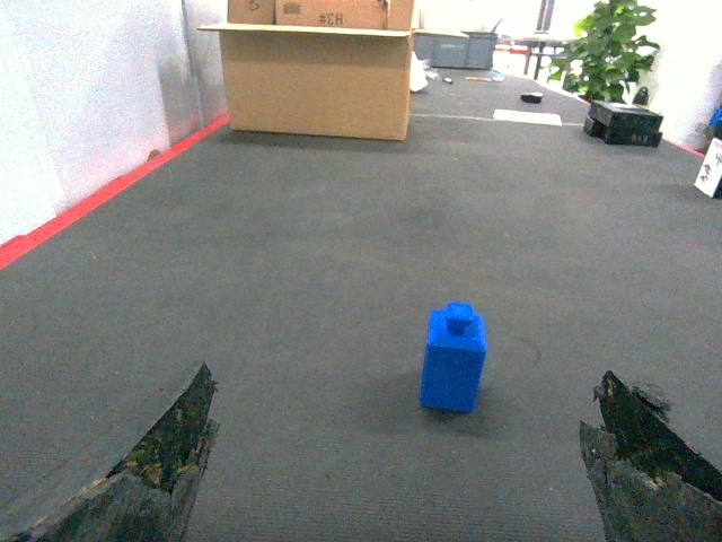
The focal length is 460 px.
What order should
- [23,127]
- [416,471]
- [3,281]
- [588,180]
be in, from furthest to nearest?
[588,180] → [23,127] → [3,281] → [416,471]

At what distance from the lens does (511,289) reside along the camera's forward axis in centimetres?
56.3

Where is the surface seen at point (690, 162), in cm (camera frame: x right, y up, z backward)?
(78.0, 29.5, -111.2)

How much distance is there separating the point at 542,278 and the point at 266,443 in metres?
0.41

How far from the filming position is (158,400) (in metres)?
0.09

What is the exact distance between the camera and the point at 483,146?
3.830 feet

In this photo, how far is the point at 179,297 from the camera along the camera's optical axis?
52.6 centimetres

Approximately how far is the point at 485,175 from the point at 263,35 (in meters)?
0.62

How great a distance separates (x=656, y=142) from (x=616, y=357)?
3.367 feet

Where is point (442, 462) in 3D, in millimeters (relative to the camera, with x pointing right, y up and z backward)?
(54, -138, -349)

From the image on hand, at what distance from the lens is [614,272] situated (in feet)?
2.01

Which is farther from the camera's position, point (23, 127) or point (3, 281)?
point (23, 127)

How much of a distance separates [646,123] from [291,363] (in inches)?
47.74

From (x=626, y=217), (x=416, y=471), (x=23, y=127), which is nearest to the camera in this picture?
(x=416, y=471)

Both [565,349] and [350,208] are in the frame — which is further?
[350,208]

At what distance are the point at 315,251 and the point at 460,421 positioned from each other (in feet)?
1.10

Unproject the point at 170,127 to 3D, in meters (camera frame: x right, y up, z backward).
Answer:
(-0.472, 0.365, -1.066)

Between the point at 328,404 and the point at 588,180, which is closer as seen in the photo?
the point at 328,404

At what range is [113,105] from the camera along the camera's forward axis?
846mm

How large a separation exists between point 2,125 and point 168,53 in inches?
21.06

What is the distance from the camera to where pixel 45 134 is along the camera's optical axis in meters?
0.69

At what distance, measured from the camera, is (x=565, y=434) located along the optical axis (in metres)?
0.37

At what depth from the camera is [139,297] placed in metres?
0.52
